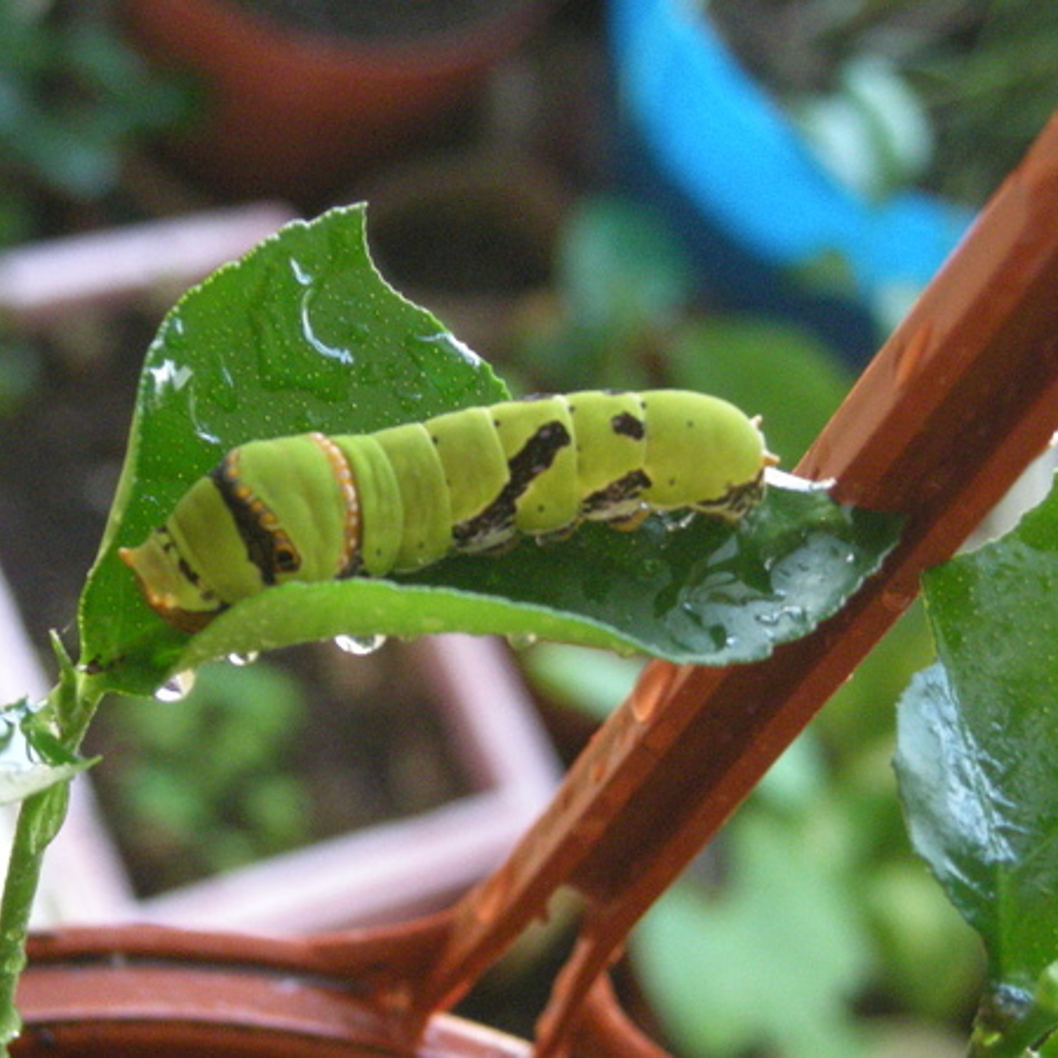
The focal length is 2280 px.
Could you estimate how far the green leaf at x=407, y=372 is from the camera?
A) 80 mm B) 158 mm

B) 158 mm

